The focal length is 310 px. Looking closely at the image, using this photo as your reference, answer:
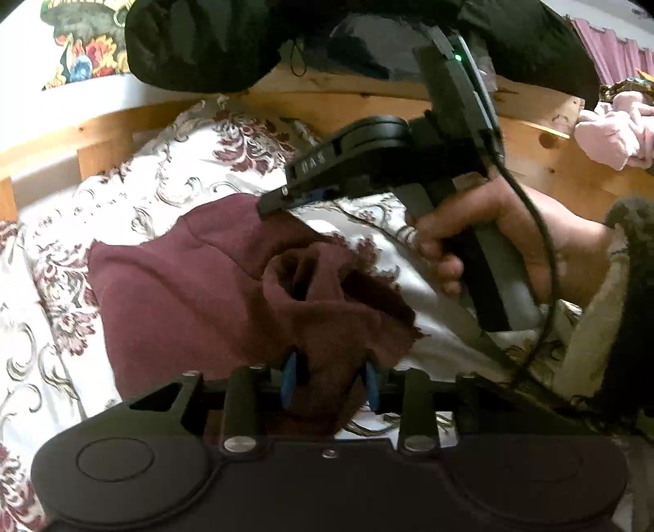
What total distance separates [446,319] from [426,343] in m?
0.032

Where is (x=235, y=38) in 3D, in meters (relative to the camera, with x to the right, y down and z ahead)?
(-0.127, -0.325, 0.297)

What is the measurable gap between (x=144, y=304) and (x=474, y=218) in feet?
0.762

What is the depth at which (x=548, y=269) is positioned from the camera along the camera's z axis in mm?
148

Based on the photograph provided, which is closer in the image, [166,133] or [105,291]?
[105,291]

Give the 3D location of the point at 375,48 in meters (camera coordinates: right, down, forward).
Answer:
(0.061, -0.322, 0.328)

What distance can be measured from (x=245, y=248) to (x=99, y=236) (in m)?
0.229

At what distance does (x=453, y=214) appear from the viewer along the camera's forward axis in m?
0.165

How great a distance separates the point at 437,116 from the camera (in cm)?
14.1

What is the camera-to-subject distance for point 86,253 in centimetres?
27.0

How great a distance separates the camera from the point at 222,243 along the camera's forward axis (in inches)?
9.31

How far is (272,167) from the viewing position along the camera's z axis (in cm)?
42.2

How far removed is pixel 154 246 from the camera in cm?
25.0

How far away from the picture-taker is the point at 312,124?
518mm

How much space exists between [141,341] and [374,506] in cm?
19.1

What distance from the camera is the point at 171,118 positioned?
50.1 centimetres

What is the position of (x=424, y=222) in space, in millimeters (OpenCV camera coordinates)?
(57, -37, 180)

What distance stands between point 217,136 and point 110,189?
0.195 m

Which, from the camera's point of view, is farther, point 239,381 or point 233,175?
point 233,175

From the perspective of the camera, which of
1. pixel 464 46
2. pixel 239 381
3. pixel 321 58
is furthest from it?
pixel 321 58

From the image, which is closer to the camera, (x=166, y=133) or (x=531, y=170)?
(x=531, y=170)

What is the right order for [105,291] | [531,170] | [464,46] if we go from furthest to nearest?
[531,170], [105,291], [464,46]

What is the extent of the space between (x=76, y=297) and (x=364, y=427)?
0.307 meters
